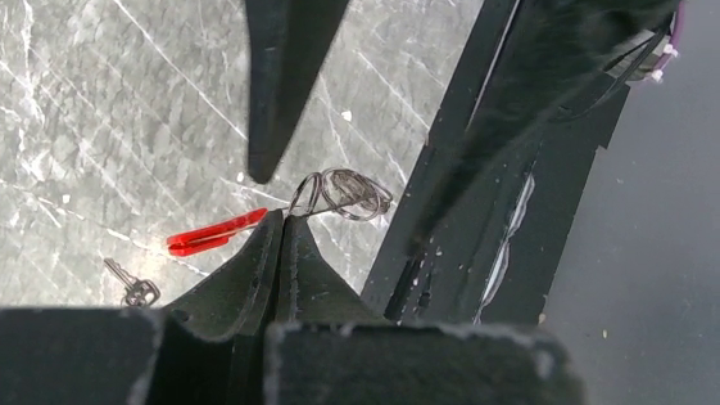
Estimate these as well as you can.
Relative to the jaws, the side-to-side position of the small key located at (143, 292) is 13 cm left.
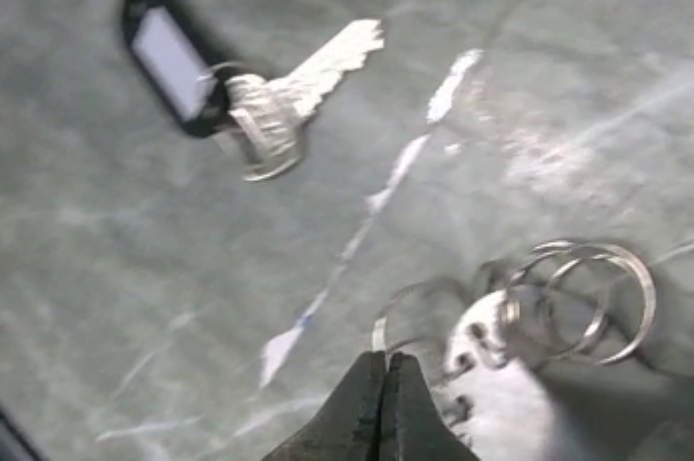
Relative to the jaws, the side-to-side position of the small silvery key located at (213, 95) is 4 cm left.
